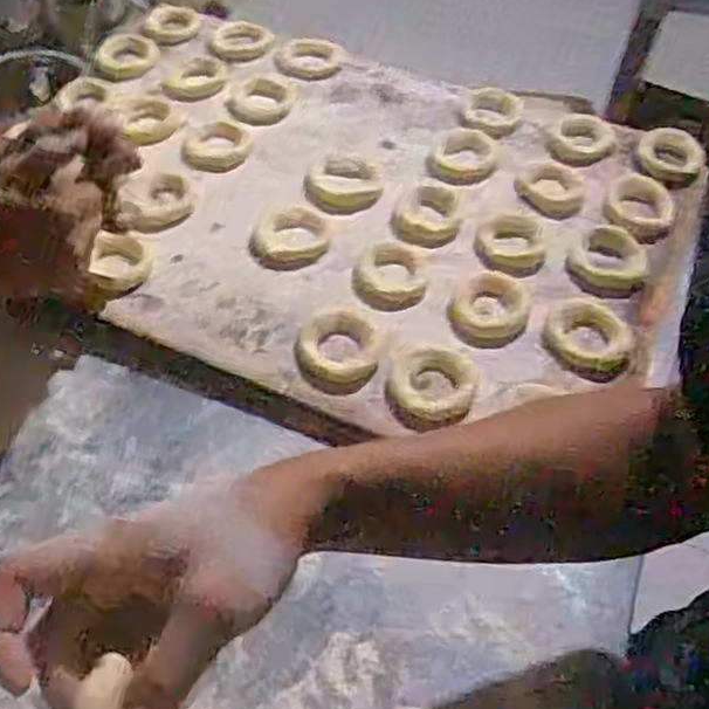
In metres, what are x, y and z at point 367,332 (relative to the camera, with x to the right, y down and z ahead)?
(0.010, -0.018, 0.677)

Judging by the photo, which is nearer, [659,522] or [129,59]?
[659,522]

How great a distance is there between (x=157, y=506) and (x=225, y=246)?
23.7 cm

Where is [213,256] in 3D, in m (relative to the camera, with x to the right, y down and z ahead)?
(-0.122, -0.085, 0.716)

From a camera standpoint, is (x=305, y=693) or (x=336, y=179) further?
(x=336, y=179)

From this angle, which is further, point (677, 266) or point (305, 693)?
point (677, 266)

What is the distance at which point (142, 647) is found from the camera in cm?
33.9

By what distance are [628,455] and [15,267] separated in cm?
48.2

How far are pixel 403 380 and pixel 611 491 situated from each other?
0.698 ft

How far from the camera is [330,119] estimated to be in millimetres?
837

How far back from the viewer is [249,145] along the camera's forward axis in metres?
0.809

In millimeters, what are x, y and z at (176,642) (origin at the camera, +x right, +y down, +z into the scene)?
(-72, 115, 344)

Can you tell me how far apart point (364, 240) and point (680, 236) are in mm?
274

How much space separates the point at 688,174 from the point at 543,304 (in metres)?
0.225

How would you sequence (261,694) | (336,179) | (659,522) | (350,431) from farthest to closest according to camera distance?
(336,179) > (350,431) > (261,694) > (659,522)

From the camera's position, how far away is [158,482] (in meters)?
0.614

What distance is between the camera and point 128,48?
0.898 m

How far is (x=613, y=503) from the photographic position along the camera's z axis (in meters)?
0.472

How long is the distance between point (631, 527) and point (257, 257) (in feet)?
1.248

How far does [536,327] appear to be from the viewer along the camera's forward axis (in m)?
0.685

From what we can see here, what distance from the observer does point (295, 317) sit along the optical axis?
68.2cm

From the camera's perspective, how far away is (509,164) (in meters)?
0.815

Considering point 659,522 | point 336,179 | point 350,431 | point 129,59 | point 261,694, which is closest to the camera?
point 659,522
